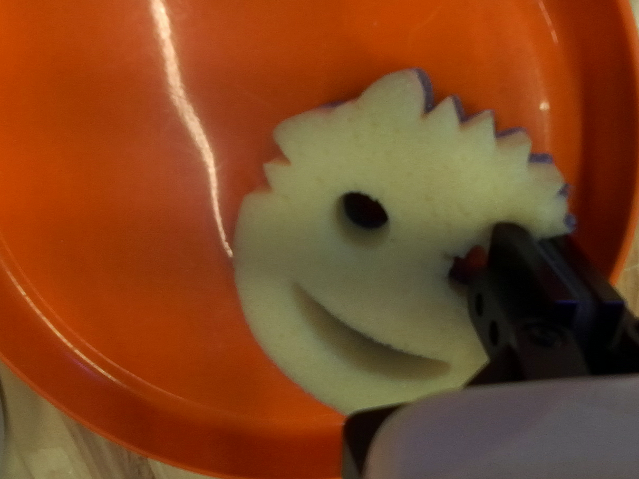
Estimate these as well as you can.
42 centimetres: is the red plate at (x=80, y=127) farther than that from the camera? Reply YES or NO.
NO.
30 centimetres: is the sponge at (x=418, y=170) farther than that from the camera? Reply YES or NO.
NO.
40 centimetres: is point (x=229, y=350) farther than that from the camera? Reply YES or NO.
NO.
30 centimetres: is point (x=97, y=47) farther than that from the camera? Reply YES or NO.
NO.
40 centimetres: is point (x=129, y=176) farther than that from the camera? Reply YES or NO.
NO.
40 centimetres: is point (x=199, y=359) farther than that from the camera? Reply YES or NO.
NO.
